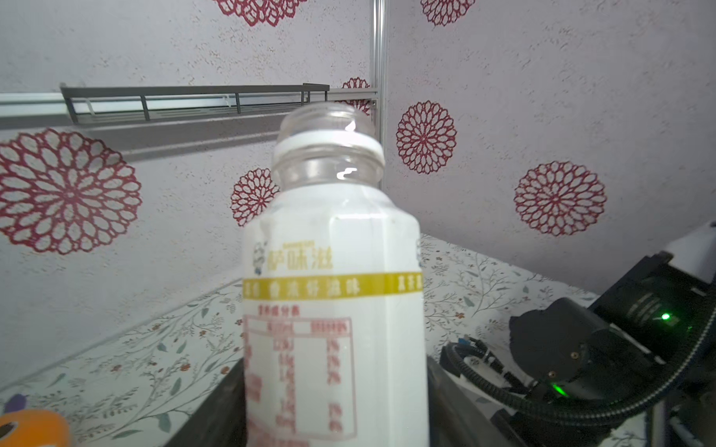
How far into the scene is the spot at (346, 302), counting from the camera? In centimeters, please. ~6.2cm.
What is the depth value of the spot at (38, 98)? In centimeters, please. ~36.6cm.
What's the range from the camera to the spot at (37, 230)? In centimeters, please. ~41.0cm.
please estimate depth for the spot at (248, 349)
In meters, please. ~0.068m.
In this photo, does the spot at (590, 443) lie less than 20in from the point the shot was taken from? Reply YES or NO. YES.
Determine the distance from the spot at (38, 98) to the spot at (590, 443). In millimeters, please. ~789mm.
